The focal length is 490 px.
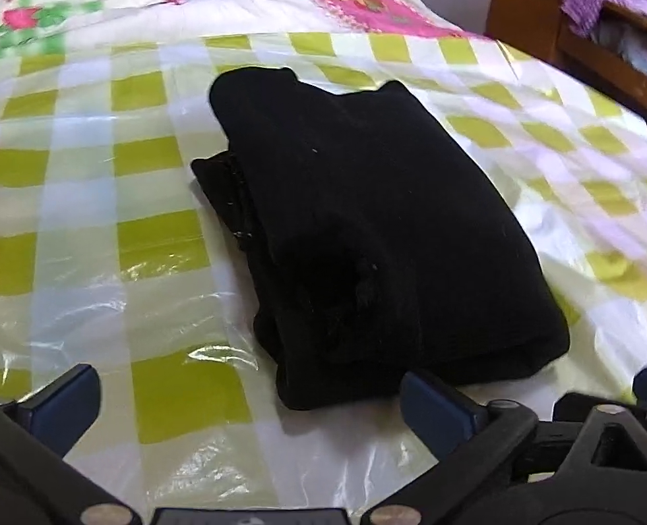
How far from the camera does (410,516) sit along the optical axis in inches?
2.47

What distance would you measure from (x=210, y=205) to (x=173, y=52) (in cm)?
25.9

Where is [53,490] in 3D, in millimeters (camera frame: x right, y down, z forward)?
(-39, 35, 60)

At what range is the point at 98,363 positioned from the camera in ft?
0.76

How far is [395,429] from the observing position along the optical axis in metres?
0.22

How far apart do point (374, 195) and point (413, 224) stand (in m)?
0.03

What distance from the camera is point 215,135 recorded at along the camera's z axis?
39.9cm

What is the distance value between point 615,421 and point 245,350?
0.20 m

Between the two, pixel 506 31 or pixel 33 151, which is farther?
pixel 506 31

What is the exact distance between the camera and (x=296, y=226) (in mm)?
226

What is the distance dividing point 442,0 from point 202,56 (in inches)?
86.75

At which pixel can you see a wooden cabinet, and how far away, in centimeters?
(642,64), 92.3 centimeters

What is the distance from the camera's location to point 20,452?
0.07 metres

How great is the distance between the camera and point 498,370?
0.801ft

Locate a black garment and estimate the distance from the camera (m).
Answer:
(378, 222), 0.229 m

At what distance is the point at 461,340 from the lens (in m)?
0.21

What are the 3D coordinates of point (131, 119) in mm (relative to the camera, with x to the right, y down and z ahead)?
(-170, -130, 406)

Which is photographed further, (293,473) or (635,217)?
(635,217)

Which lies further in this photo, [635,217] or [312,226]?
[635,217]
